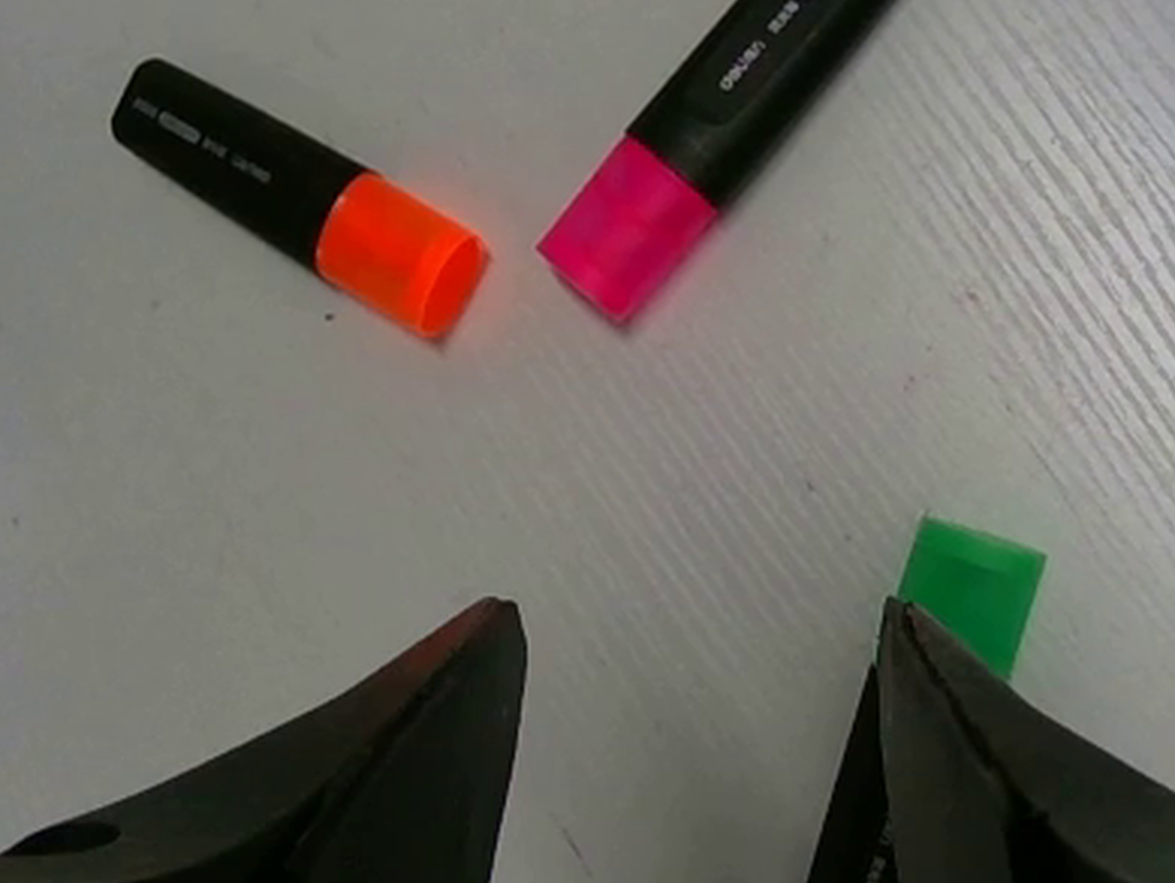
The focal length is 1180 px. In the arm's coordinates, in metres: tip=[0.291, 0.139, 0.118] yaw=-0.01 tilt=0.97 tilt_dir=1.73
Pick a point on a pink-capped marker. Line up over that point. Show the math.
Pink-capped marker: pixel (778, 46)
Where the gripper would land: (837, 607)
Error right in the image: about -0.009 m
Error up in the image: about 0.117 m
Image right, in the arm's axes = (cos(yaw), sin(yaw)) = (cos(-0.01), sin(-0.01)) = (1.000, -0.010)
Image up, in the arm's axes = (-sin(yaw), cos(yaw)) = (0.010, 1.000)
Move = error right * image right + error up * image up = -0.009 * (1.000, -0.010) + 0.117 * (0.010, 1.000) = (-0.008, 0.117) m
Goal = tip + move = (0.291, 0.139) + (-0.008, 0.117) = (0.283, 0.256) m
Distance to move = sqrt((-0.008)^2 + 0.117^2) = 0.117 m
Lined up before the move (within 0.02 m)? 0.117 >= 0.02, so no
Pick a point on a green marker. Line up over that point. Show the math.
Green marker: pixel (971, 580)
Where the gripper would land: (837, 607)
Error right in the image: about 0.029 m
Error up in the image: about 0.005 m
Image right, in the arm's axes = (cos(yaw), sin(yaw)) = (cos(-0.01), sin(-0.01)) = (1.000, -0.010)
Image up, in the arm's axes = (-sin(yaw), cos(yaw)) = (0.010, 1.000)
Move = error right * image right + error up * image up = 0.029 * (1.000, -0.010) + 0.005 * (0.010, 1.000) = (0.029, 0.005) m
Goal = tip + move = (0.291, 0.139) + (0.029, 0.005) = (0.320, 0.144) m
Distance to move = sqrt(0.029^2 + 0.005^2) = 0.029 m
Lined up before the move (within 0.02 m)? 0.029 >= 0.02, so no
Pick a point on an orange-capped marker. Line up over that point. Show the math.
Orange-capped marker: pixel (402, 257)
Where the gripper would land: (837, 607)
Error right in the image: about -0.095 m
Error up in the image: about 0.076 m
Image right, in the arm's axes = (cos(yaw), sin(yaw)) = (cos(-0.01), sin(-0.01)) = (1.000, -0.010)
Image up, in the arm's axes = (-sin(yaw), cos(yaw)) = (0.010, 1.000)
Move = error right * image right + error up * image up = -0.095 * (1.000, -0.010) + 0.076 * (0.010, 1.000) = (-0.094, 0.077) m
Goal = tip + move = (0.291, 0.139) + (-0.094, 0.077) = (0.197, 0.216) m
Distance to move = sqrt((-0.094)^2 + 0.077^2) = 0.122 m
Lined up before the move (within 0.02 m)? 0.122 >= 0.02, so no
